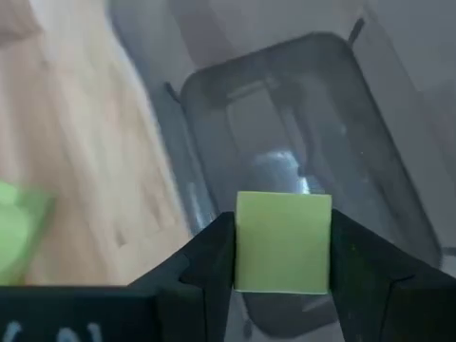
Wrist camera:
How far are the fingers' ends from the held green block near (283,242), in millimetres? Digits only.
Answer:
17
